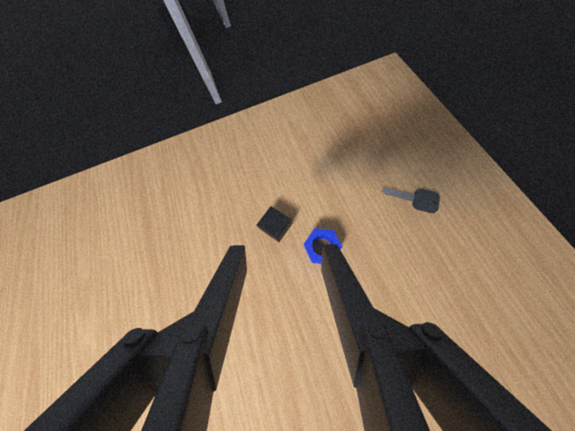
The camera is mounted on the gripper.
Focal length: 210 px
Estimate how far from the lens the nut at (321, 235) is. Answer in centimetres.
about 20.5 cm
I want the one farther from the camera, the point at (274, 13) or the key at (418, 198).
the point at (274, 13)
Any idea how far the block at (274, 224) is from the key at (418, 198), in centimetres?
about 15.5 cm
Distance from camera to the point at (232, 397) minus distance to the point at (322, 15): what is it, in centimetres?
about -132.9 cm
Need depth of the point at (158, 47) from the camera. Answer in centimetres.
about 157.3 cm
